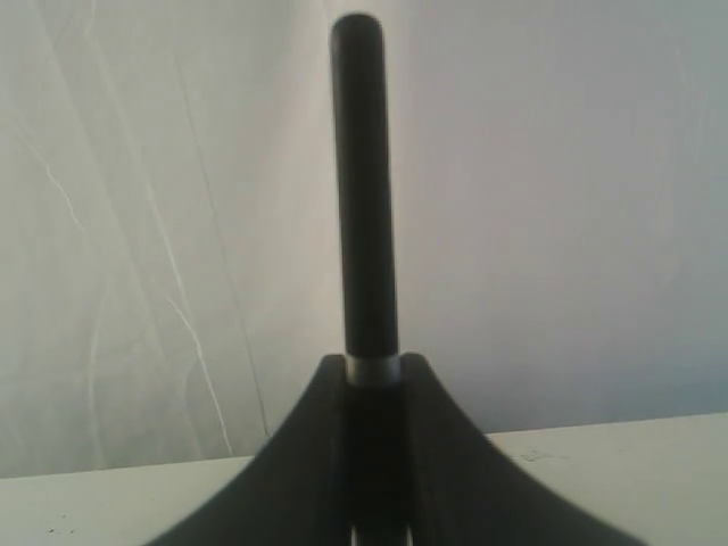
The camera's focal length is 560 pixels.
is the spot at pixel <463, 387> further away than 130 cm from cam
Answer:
No.
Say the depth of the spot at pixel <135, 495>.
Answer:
Approx. 51 cm.
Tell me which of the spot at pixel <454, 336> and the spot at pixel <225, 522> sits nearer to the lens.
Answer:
The spot at pixel <225, 522>.
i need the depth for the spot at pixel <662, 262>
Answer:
Approx. 49 cm.
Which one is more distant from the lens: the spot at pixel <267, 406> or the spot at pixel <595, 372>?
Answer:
The spot at pixel <267, 406>.
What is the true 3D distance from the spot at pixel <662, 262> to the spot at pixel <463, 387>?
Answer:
Approx. 21 cm.
